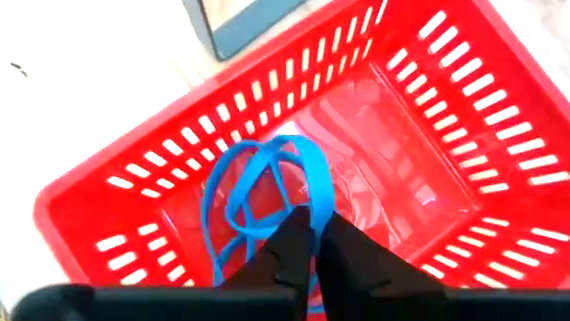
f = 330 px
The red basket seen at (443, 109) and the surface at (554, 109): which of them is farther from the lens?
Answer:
red basket seen at (443, 109)
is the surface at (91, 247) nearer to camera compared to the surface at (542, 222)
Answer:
Yes
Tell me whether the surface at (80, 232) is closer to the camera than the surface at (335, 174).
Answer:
Yes
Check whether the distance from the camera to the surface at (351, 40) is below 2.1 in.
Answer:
No
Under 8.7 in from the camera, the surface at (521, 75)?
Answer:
Yes
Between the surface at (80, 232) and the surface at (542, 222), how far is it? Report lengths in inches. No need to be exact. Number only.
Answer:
6
